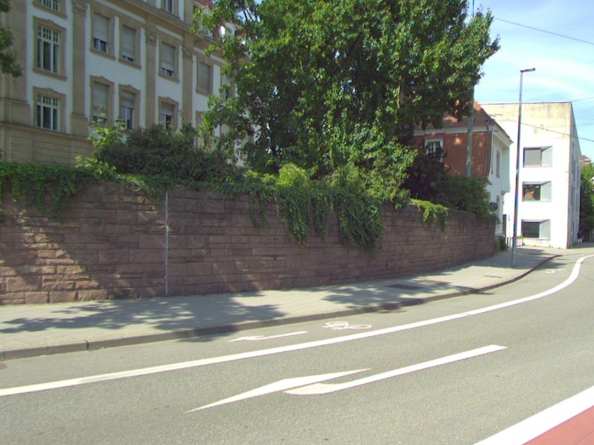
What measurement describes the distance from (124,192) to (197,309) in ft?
9.40

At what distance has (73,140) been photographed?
3241cm

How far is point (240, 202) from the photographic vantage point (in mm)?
12967

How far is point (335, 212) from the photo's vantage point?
597 inches

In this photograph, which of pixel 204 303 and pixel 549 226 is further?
pixel 549 226

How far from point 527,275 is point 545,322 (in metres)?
12.1

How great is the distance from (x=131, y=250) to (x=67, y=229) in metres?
1.29

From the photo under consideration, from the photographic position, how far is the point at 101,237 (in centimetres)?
1112

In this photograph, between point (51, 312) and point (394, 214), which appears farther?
point (394, 214)

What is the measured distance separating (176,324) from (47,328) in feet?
6.27

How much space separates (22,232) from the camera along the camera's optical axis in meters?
10.4

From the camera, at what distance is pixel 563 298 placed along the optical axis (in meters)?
13.7

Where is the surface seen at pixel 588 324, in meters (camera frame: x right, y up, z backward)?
(5.10, -1.72, -9.53)

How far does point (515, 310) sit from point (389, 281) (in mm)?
5121

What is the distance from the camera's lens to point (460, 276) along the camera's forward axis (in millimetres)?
18863

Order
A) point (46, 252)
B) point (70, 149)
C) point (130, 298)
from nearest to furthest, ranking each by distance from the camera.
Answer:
point (46, 252) → point (130, 298) → point (70, 149)

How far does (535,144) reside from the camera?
2123 inches

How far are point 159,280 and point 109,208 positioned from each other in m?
1.77

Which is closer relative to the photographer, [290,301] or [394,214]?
[290,301]

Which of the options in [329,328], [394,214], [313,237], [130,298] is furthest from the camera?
[394,214]

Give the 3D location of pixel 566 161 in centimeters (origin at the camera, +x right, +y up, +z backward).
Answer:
(2573, 556, -5250)

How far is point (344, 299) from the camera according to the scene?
12.4 metres

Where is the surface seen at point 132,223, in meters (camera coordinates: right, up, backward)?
(-3.38, -0.03, -11.46)
